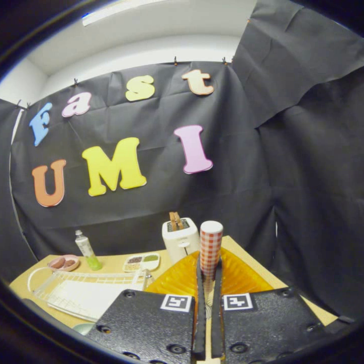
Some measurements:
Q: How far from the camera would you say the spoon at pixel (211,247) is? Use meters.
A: 0.098 meters
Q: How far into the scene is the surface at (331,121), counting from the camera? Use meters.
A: 0.336 meters
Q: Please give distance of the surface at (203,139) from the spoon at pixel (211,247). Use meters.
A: 0.855 meters
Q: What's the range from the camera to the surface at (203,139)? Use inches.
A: 34.8 inches
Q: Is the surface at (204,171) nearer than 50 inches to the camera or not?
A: yep
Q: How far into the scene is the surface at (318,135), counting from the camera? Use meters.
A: 0.423 meters
